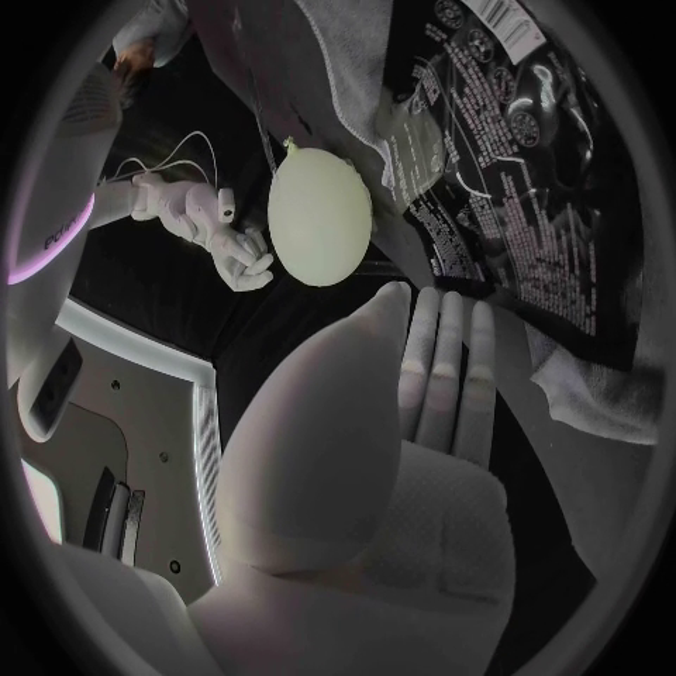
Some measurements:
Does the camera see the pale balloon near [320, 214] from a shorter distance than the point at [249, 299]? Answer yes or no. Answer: Yes
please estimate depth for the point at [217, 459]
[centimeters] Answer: 123.8 cm
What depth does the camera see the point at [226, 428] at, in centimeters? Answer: 133.1 cm
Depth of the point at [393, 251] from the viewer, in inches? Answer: 14.5 in
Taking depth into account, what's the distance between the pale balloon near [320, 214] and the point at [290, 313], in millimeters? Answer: 954 mm
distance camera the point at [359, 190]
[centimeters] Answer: 22.6 cm
